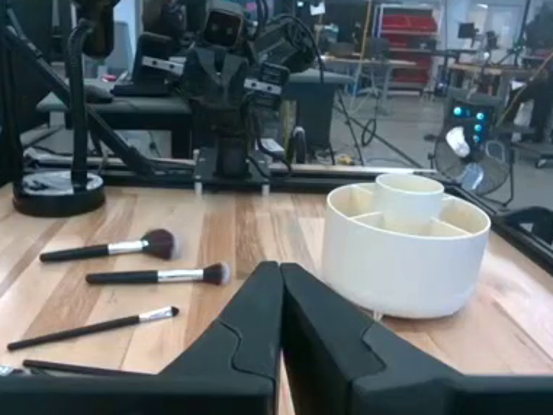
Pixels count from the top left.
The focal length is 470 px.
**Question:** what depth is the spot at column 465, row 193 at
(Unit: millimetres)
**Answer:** Approx. 765 mm.

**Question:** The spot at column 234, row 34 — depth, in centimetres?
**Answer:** Approx. 56.5 cm.

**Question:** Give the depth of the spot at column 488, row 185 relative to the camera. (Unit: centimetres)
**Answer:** Approx. 337.0 cm.

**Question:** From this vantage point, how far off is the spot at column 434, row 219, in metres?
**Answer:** Approx. 0.444 m.

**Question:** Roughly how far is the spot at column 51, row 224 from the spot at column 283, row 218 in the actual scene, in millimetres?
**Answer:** Approx. 307 mm.

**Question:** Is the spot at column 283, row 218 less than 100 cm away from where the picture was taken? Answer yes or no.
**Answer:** Yes.

